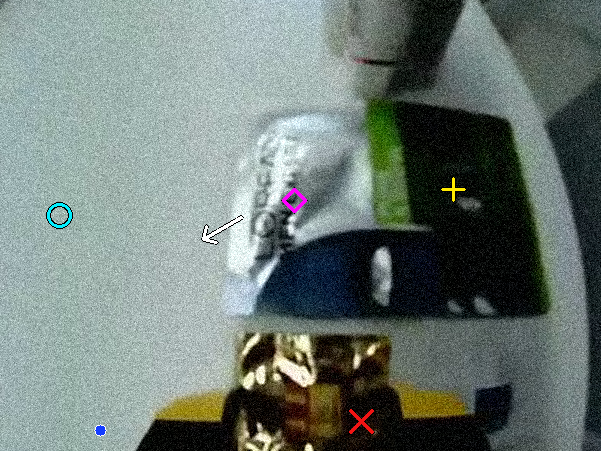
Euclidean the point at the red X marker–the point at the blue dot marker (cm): 12.3
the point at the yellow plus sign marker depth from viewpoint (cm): 14.6
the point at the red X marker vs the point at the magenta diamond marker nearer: point at the red X marker
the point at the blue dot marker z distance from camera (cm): 10.8
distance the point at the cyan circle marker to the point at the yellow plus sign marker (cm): 21.9
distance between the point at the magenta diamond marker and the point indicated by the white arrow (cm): 4.5
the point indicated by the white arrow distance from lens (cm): 14.3
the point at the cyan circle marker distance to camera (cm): 15.2
